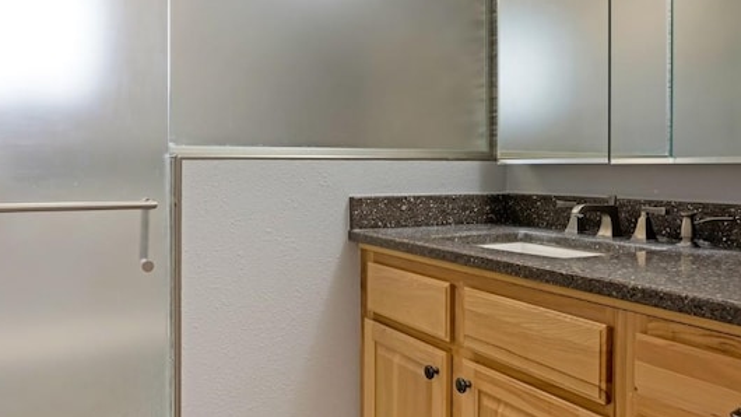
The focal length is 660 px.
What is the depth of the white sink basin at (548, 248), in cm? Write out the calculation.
Edges: (484, 243), (599, 257)
Actual size ≈ 31.2 cm
Size in pixels = √((599 − 484)² + (257 − 243)²) = 116 px
Depth = focal length × actual size ÷ size in pixels = 660 × 31.2 ÷ 116 = 177.5 cm
